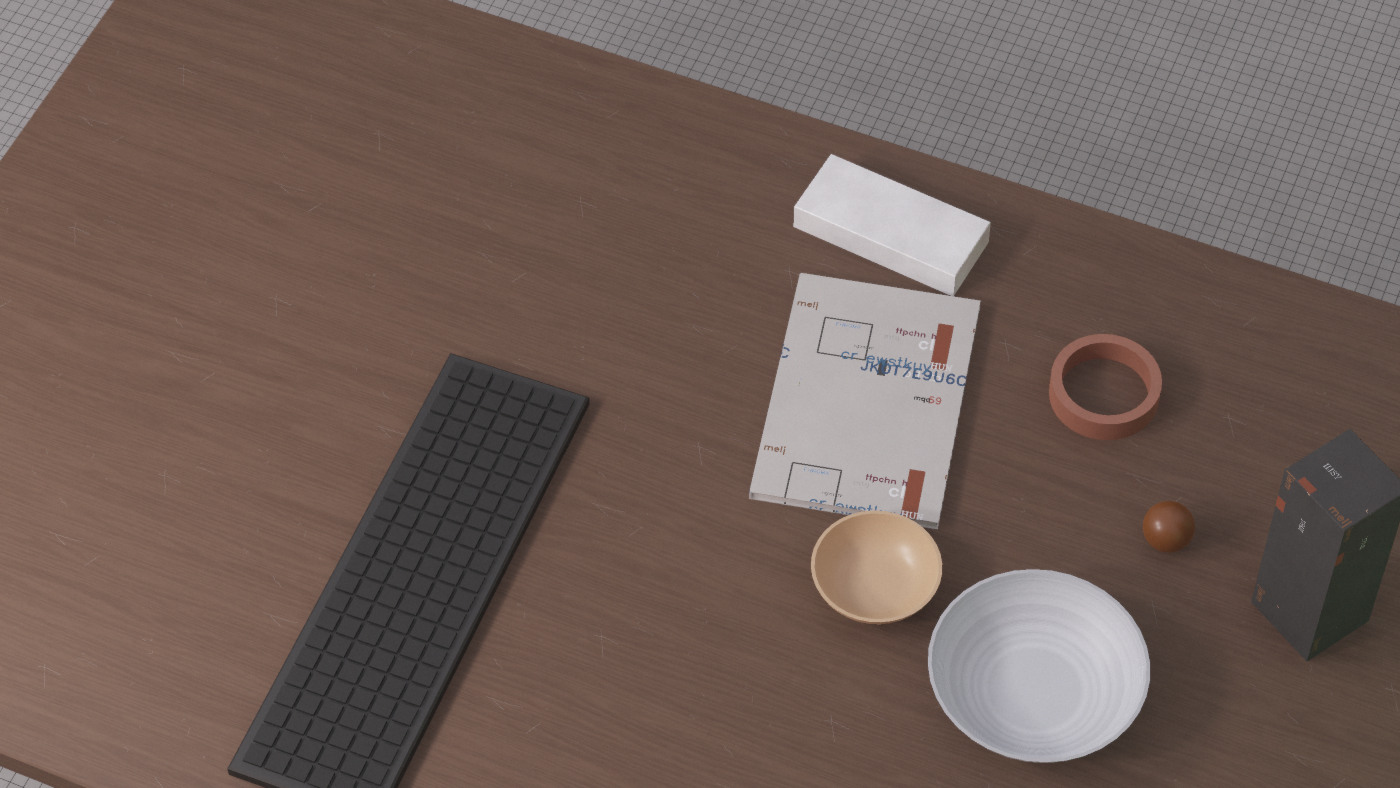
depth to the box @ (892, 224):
2.8 m
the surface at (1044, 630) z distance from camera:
2.6 m
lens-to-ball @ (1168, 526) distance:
2.6 m
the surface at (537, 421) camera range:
2.7 m
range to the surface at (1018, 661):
2.6 m
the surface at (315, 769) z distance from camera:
2.5 m
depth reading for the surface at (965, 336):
2.8 m
